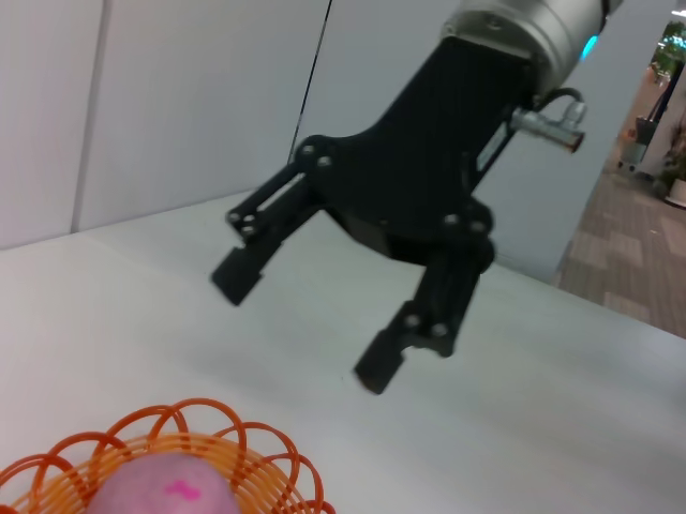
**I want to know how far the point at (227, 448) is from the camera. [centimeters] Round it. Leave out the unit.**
32

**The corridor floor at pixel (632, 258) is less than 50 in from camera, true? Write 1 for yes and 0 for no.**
0

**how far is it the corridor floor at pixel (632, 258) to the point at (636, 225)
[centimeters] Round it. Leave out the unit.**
83

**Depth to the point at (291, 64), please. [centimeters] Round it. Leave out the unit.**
80

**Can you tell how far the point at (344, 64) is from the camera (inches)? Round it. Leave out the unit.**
34

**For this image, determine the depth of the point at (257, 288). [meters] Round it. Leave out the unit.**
0.57

